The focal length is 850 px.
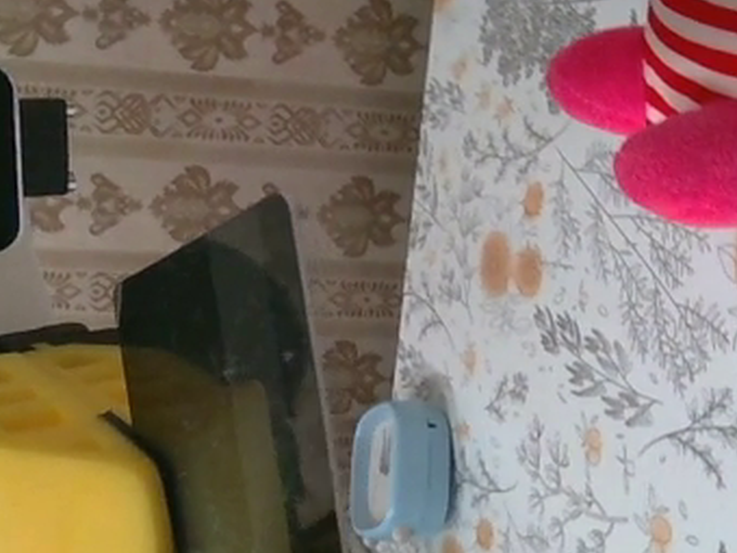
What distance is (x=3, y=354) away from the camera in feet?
0.516

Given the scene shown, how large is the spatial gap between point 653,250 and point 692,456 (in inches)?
3.45

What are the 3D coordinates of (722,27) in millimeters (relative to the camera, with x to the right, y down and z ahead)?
(100, -71, 250)

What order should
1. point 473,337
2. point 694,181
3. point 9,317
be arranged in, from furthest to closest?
point 473,337, point 694,181, point 9,317

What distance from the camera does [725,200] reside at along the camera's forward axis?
0.244 m

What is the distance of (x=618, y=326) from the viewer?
398mm

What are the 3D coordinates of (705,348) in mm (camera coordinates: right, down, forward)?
(131, 28, 344)

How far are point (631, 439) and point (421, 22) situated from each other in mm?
413

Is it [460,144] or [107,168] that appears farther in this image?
[107,168]

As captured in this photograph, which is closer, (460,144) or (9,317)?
(9,317)

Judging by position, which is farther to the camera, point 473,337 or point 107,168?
point 107,168

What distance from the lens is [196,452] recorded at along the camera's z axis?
0.102 metres

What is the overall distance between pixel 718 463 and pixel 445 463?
0.806 feet

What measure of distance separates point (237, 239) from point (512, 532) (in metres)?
0.434

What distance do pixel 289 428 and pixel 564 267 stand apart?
0.378 metres

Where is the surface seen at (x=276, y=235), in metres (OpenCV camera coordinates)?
(-0.009, -0.004, 0.082)

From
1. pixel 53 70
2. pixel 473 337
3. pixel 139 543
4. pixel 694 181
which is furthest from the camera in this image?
pixel 53 70

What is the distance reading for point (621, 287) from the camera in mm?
399

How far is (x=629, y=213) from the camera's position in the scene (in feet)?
1.293

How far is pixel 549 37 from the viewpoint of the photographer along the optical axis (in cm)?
46.5

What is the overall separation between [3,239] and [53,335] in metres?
0.027

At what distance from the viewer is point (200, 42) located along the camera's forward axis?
0.637 meters

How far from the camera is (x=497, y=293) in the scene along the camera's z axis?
1.685 ft
